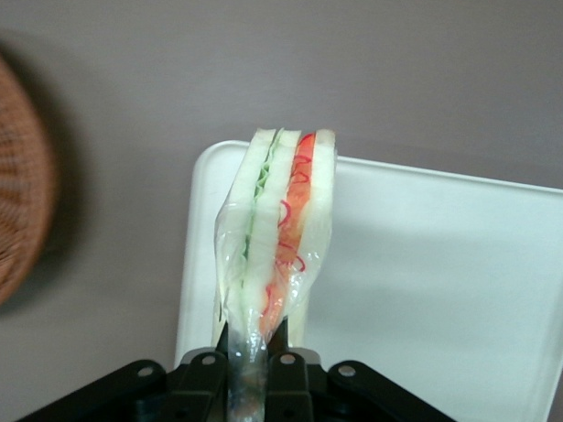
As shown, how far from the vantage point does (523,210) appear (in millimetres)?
328

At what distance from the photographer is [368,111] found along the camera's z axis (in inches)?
12.76

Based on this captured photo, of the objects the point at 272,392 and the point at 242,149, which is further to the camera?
the point at 242,149

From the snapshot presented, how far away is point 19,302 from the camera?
36.9 cm

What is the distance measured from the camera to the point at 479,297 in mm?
342

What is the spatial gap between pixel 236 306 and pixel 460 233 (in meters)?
0.27

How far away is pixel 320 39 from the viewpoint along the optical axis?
31.8 centimetres

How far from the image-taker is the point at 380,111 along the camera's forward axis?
1.062ft

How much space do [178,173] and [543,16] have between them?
0.35m

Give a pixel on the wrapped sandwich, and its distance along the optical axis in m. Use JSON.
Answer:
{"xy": [276, 232], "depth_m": 0.154}

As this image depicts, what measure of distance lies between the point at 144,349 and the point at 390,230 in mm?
281

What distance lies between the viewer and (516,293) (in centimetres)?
33.9

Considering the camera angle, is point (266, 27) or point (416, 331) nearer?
point (266, 27)

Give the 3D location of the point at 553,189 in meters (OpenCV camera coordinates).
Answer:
(0.251, -0.019, 0.323)

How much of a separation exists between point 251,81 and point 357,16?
109 millimetres

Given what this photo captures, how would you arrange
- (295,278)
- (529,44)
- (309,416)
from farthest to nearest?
1. (529,44)
2. (295,278)
3. (309,416)

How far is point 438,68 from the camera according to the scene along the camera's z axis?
0.32 metres

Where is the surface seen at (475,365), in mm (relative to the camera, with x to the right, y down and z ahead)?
(196, 157, 352)
